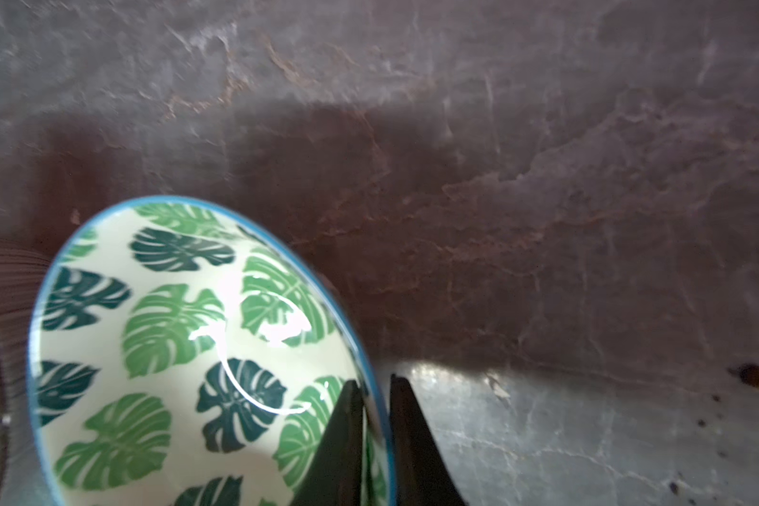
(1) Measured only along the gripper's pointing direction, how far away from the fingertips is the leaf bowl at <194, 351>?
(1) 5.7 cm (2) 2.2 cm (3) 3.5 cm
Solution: (3)
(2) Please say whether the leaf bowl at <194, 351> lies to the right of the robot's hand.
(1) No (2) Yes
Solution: (1)
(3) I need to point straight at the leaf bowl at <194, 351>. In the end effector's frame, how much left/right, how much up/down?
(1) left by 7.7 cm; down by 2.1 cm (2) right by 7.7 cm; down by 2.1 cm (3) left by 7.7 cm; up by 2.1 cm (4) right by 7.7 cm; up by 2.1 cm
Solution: (1)
